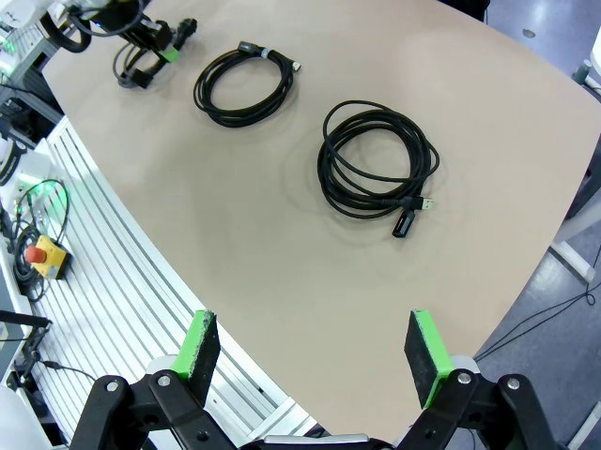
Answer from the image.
In this photo, of the spot at pixel (x=321, y=105) and the spot at pixel (x=214, y=40), the more distant one is the spot at pixel (x=214, y=40).
Comparing the spot at pixel (x=53, y=210) and the spot at pixel (x=66, y=403), the more distant object is the spot at pixel (x=53, y=210).
The depth at the spot at pixel (x=447, y=22) is forty-four centimetres.
From where the picture was taken, the spot at pixel (x=531, y=197) is about thirty-four centimetres away.
The camera sees the spot at pixel (x=407, y=142) at a depth of thirty-nine centimetres.
